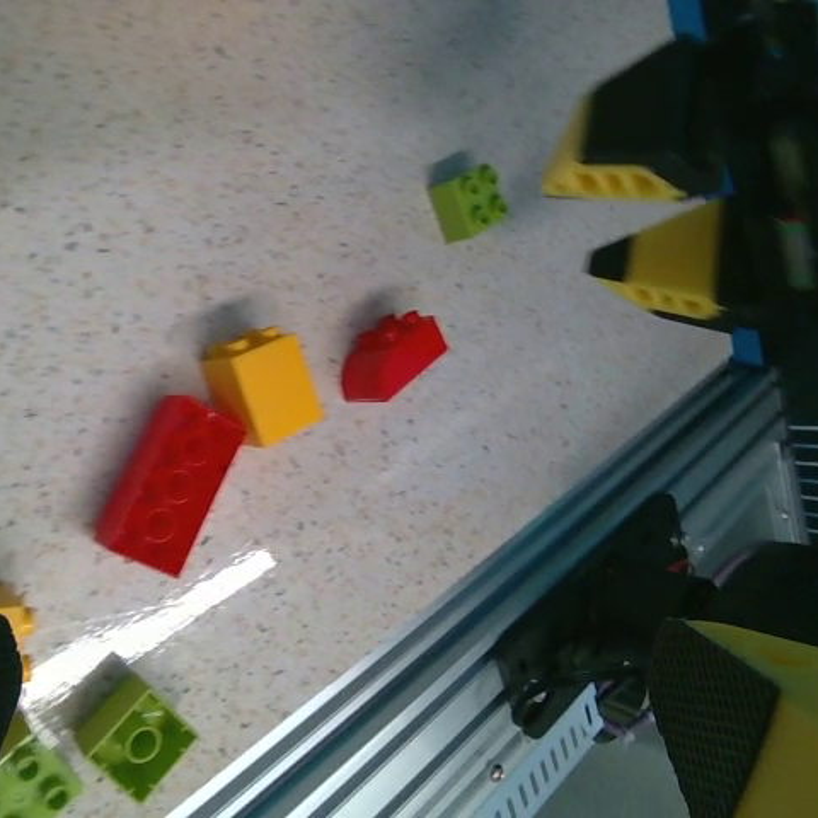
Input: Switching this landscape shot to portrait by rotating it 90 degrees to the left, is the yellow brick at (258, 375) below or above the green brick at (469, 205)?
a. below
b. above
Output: a. below
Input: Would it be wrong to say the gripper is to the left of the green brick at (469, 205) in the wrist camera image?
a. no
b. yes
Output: a. no
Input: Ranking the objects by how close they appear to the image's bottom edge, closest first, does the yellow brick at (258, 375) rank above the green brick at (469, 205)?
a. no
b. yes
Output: b. yes
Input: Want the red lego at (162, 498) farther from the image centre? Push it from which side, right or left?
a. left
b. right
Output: b. right
